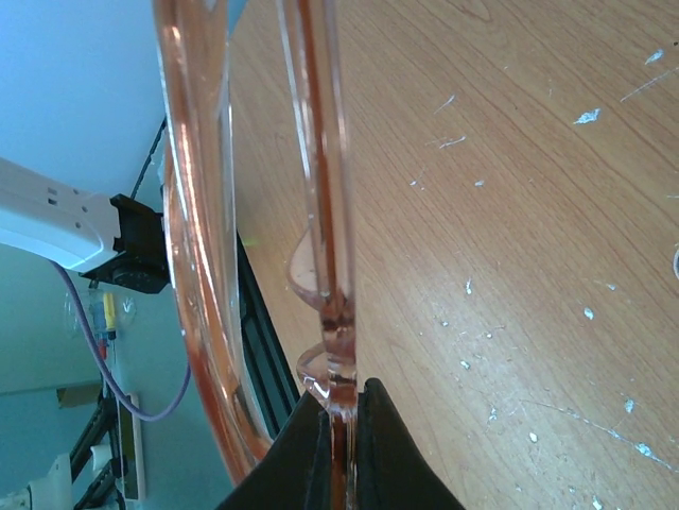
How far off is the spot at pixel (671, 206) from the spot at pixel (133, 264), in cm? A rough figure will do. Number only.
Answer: 42
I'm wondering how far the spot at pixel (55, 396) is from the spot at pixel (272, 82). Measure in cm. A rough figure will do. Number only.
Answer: 287
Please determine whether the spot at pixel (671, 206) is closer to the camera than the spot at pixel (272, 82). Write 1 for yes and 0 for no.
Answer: 1
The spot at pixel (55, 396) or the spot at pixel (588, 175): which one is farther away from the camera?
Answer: spot at pixel (55, 396)
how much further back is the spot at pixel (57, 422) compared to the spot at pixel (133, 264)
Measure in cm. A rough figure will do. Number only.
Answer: 205
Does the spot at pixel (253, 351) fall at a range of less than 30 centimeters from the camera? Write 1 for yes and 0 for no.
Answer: 0
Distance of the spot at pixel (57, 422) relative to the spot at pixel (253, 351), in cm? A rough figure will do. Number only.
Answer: 271
